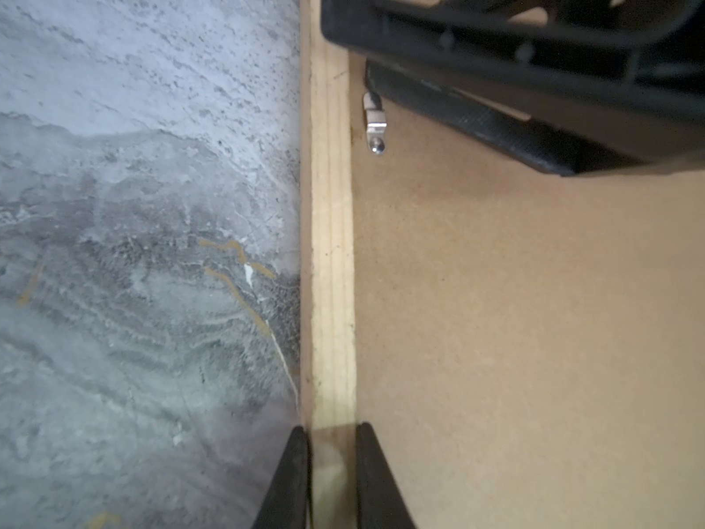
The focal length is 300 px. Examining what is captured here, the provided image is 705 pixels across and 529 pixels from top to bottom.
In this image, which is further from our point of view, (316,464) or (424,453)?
(424,453)

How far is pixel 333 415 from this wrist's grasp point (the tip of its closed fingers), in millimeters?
14

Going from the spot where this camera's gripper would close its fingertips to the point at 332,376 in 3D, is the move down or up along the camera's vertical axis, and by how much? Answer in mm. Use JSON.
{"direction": "up", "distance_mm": 22}

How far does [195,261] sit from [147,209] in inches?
0.88

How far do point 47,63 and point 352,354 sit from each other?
0.132 meters

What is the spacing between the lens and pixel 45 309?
83mm

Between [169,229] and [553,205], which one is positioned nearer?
[169,229]

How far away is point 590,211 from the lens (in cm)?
13.7

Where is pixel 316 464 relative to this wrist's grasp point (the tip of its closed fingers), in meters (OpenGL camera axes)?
(-0.003, 0.001, 0.011)

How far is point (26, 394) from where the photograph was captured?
0.257 ft

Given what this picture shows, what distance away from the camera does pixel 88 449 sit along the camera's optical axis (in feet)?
0.267

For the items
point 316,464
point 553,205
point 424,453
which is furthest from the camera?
point 553,205

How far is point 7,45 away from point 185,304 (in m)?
0.095

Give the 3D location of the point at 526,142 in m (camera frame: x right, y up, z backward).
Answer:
(0.059, 0.039, -0.107)

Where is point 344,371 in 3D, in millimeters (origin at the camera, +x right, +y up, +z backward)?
(-3, -30, -88)

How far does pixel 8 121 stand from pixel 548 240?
195mm

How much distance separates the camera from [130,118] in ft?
0.320

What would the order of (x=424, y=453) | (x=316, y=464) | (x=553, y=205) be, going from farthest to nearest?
(x=553, y=205) → (x=424, y=453) → (x=316, y=464)

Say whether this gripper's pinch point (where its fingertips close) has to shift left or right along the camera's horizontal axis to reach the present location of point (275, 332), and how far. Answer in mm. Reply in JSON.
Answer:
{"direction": "left", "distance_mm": 20}

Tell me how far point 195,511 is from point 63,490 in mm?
38

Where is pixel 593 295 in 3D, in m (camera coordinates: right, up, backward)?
(0.100, -0.012, -0.131)

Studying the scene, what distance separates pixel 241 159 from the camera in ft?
0.357

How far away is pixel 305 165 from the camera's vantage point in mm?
99

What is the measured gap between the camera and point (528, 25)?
0.054 m

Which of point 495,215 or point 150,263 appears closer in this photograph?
point 150,263

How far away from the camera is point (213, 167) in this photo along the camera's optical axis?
0.105 metres

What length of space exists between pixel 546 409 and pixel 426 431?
0.165ft
